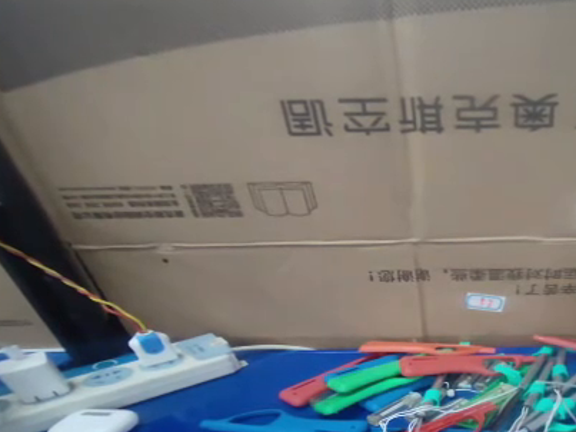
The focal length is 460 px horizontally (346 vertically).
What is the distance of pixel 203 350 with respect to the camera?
533 mm

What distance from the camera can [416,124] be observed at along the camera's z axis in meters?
0.44

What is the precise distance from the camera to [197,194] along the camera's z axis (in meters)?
0.53

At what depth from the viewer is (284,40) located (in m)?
0.46

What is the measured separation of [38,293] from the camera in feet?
2.01

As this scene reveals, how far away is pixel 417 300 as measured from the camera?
49.6 centimetres

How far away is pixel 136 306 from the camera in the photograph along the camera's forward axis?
619mm

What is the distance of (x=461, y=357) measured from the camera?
0.42 metres
